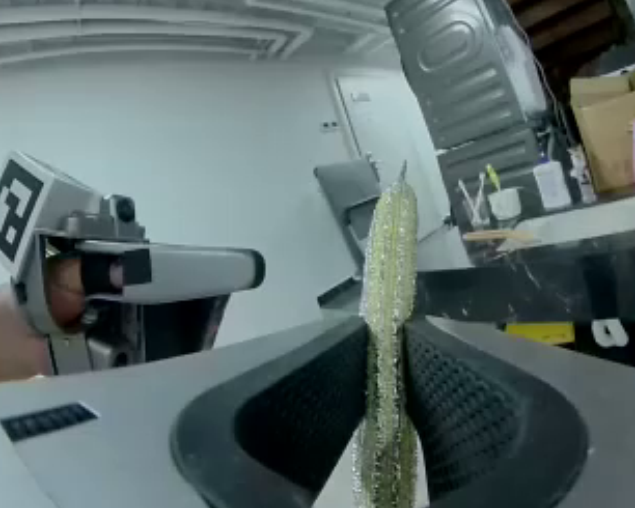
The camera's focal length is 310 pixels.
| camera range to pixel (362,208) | 9 feet |
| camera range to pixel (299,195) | 8 feet |
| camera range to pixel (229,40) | 7 feet |
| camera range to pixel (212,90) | 7 feet |
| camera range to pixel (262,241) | 8 feet |
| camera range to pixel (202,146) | 7 feet |
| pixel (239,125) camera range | 8 feet |
